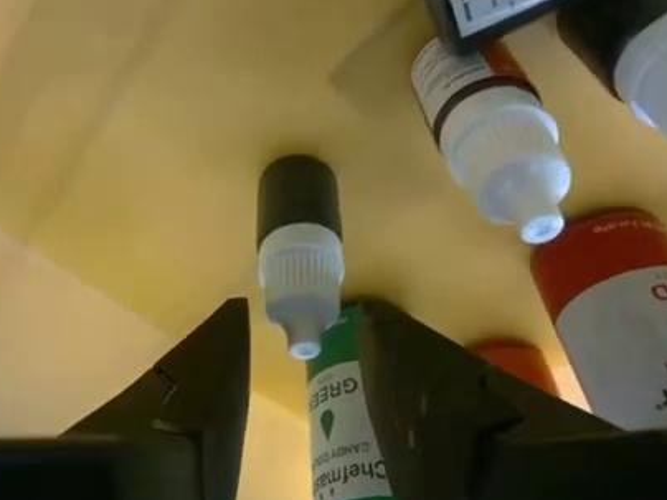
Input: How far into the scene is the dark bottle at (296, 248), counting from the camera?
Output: about 4.1 in
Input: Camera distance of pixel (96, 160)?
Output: about 4.8 in
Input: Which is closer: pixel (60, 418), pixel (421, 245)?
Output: pixel (421, 245)
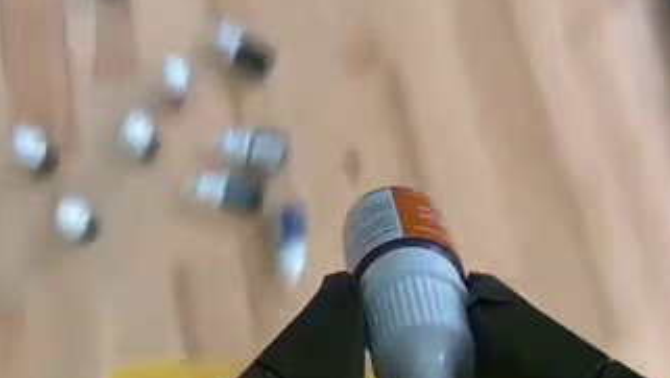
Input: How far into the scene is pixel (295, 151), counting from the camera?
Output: about 17.9 in
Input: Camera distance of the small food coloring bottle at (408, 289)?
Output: about 3.8 in
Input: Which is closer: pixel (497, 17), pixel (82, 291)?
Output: pixel (82, 291)
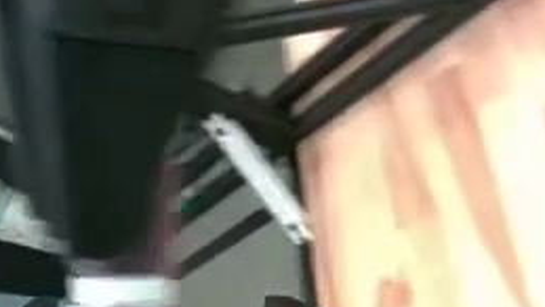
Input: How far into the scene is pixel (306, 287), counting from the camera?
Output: about 26.5 in
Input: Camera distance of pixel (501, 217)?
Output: about 21.4 in
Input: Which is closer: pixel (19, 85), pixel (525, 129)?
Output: pixel (19, 85)
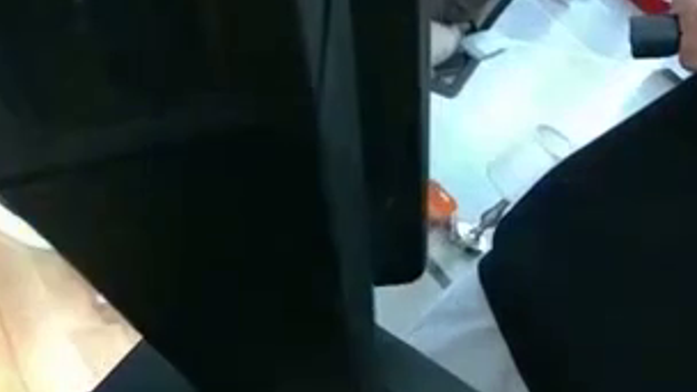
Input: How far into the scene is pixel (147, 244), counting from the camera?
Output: about 2.3 in
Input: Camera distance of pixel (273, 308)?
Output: about 2.6 in
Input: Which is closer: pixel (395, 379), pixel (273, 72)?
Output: pixel (273, 72)
